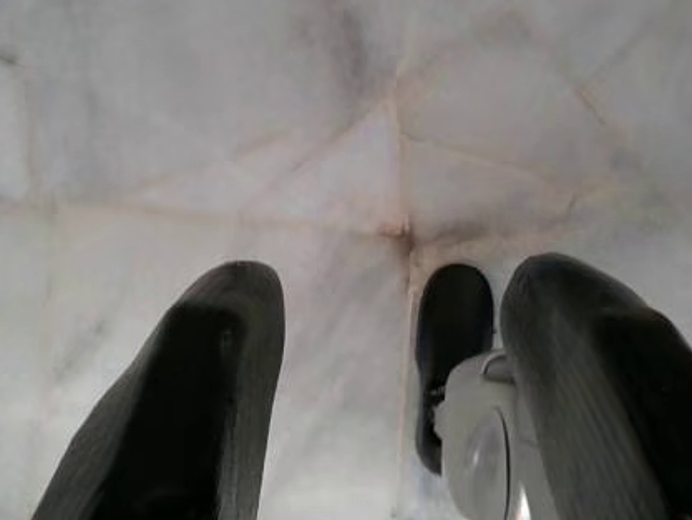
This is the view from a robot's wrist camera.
the point at x=465, y=260 camera depth: 0.655 metres.
the point at x=389, y=248 distance to camera: 0.662 metres.
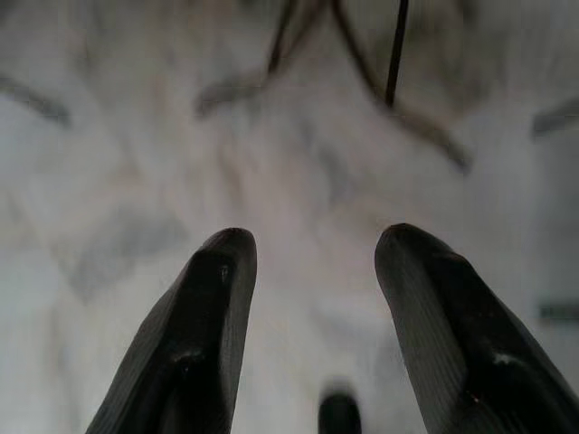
the point at x=232, y=206 camera depth: 0.799 metres.
the point at x=42, y=189 distance to camera: 0.836 metres.
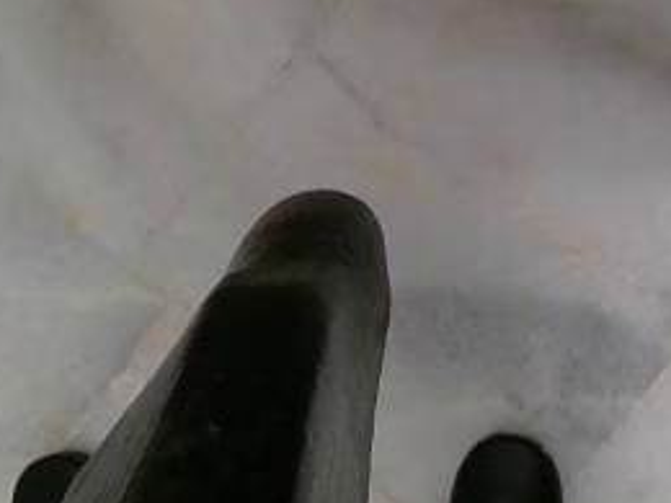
the point at x=664, y=357 camera depth: 0.650 metres.
the point at x=556, y=264 distance to camera: 0.668 metres.
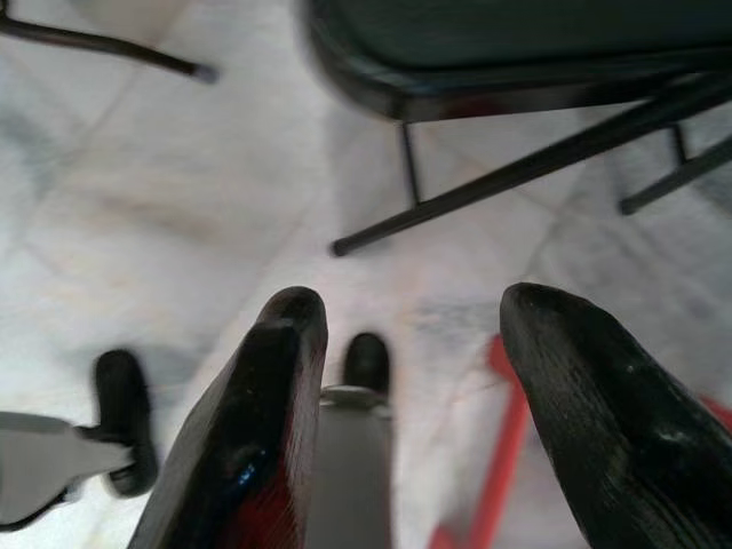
the point at x=397, y=93 camera depth: 0.244 metres.
the point at x=391, y=23 distance to camera: 0.240 metres.
